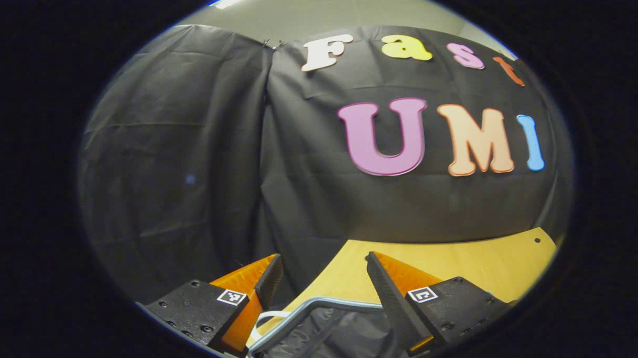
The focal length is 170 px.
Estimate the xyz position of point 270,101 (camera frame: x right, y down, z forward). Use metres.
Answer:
(-0.239, -0.432, 0.714)

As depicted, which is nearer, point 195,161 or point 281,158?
point 195,161

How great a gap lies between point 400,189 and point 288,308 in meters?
0.570

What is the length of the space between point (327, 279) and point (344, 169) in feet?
1.491

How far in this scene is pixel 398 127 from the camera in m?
0.510

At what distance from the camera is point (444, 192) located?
0.481 m

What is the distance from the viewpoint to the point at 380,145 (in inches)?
21.85

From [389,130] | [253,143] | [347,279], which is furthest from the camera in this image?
[253,143]

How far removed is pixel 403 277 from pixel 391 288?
19mm

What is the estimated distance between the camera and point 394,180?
56.0 centimetres

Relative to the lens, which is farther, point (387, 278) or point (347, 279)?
point (347, 279)

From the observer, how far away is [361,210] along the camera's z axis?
653 mm

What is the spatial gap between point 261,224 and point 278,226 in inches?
3.26

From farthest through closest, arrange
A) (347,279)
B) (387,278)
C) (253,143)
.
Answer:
(253,143), (347,279), (387,278)

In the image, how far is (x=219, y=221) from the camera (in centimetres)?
57.3

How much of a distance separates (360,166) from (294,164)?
29.4 cm

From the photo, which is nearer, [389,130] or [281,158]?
[389,130]

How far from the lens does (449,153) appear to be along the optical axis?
17.56 inches

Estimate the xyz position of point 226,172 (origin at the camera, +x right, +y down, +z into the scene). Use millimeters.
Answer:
(-374, -30, 603)

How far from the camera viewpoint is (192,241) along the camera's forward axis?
456 mm

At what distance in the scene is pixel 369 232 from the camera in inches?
26.01

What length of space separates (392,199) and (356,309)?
45.2cm

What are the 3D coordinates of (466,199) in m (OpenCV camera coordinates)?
(0.548, 0.079, 0.441)
